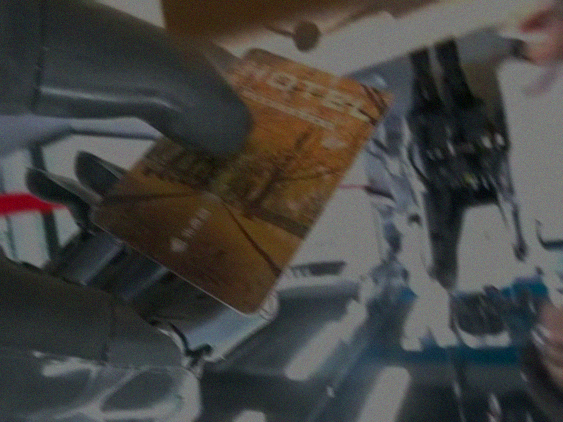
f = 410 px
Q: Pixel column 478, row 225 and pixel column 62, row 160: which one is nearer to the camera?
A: pixel column 478, row 225
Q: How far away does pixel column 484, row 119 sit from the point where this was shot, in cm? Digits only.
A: 201
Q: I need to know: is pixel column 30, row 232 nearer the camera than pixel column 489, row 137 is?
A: no
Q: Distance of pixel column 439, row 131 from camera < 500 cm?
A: yes
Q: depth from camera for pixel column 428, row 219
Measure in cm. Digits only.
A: 197
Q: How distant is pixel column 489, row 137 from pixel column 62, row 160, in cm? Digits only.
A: 309
